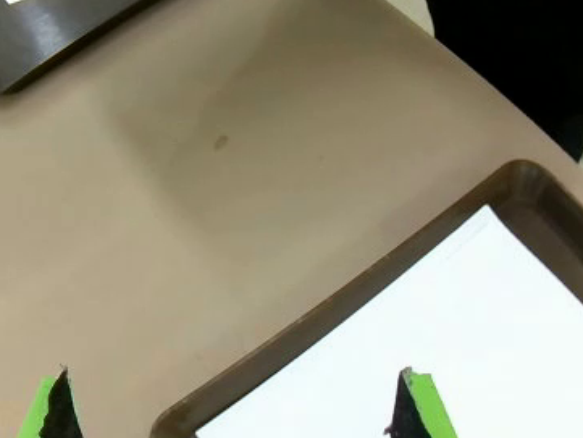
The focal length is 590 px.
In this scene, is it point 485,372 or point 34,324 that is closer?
point 485,372

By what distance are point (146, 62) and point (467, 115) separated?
344 mm

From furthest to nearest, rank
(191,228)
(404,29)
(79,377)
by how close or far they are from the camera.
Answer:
1. (404,29)
2. (191,228)
3. (79,377)

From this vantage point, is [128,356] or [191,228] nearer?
[128,356]

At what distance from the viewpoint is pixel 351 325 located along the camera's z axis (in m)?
0.450

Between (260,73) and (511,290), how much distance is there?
0.321m

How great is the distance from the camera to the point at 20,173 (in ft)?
1.881

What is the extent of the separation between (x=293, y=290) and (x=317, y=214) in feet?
0.233

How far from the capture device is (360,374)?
434 millimetres

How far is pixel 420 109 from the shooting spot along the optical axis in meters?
0.535

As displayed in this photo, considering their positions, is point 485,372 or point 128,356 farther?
point 128,356

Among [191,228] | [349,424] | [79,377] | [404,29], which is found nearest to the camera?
[349,424]

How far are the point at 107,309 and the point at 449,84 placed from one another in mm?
381

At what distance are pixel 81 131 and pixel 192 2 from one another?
0.204 metres

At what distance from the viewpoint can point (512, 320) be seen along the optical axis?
1.427ft

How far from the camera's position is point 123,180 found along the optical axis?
548mm

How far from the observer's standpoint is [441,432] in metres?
0.108

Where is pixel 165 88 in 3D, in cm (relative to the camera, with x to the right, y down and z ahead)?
(-13.0, -13.7, 59.1)

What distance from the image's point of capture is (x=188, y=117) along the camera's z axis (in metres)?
0.570

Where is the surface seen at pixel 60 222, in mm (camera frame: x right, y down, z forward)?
(-224, 4, 538)

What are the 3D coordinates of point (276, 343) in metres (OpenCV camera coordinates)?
(-0.010, 0.093, 0.433)

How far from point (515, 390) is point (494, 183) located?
0.167m

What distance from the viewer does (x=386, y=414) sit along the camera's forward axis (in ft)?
1.372
